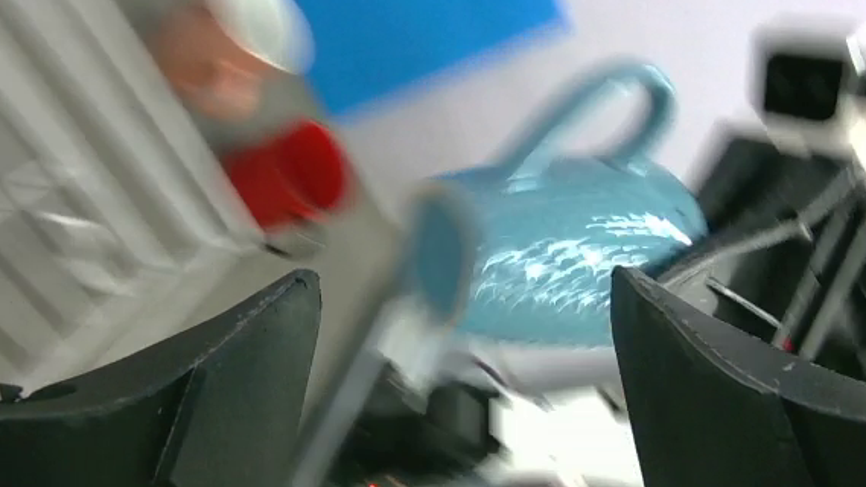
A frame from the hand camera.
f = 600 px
Query: If the two objects were slid sideways until they lined up along the camera's line of sight, which would be blocked from view, the blue mug at (557, 219) or the red mug at (306, 172)?
Result: The red mug
Query: Of the red mug at (306, 172) or the blue mug at (557, 219), which one would someone be wrong to call the one on the right in this photo?
Result: The red mug
Query: Which direction, left or right, must x grow across the image so that the blue mug at (557, 219) gets a smaller x than the red mug at (306, 172)?
Result: Left
Query: Applying a synthetic depth-of-field filter focused right near the lens, which would lose more detail, the blue mug at (557, 219) or the red mug at (306, 172)?
Result: The red mug
